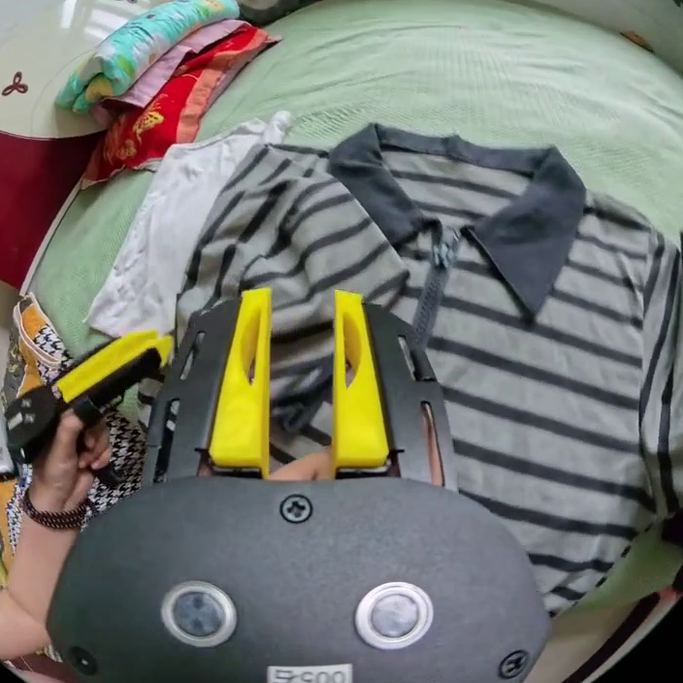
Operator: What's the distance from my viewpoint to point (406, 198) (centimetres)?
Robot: Approximately 22.4 cm.
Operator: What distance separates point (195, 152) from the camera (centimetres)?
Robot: That's 34.2 cm.
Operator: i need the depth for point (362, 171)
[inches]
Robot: Its depth is about 9.4 in.
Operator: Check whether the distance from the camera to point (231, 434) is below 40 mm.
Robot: no
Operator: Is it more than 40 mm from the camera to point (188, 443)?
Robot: yes
